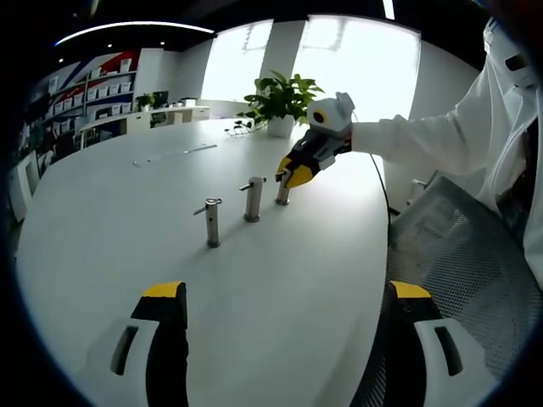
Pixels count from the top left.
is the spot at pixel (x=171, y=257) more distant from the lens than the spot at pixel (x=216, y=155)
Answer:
No.
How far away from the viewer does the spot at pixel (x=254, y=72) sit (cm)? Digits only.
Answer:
256.3
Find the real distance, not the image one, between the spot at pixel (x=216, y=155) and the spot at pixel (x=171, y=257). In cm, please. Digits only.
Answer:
38.0
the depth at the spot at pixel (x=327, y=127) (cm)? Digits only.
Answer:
28.8
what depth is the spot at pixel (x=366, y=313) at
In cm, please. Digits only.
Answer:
16.6
